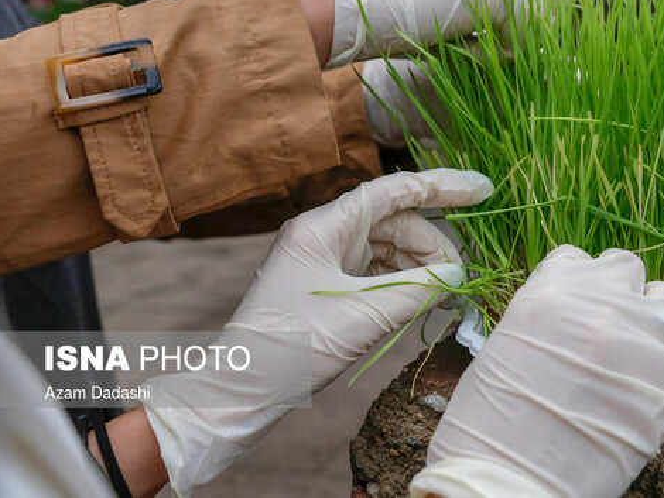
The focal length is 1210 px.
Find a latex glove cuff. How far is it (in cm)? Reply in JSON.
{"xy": [344, 9], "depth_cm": 73.3}
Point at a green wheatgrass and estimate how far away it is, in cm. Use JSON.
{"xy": [606, 137], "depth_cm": 69.1}
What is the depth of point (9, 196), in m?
0.672
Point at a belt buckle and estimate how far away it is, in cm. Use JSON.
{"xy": [109, 96], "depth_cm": 66.9}
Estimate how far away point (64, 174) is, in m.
0.677
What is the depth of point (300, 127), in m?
0.701
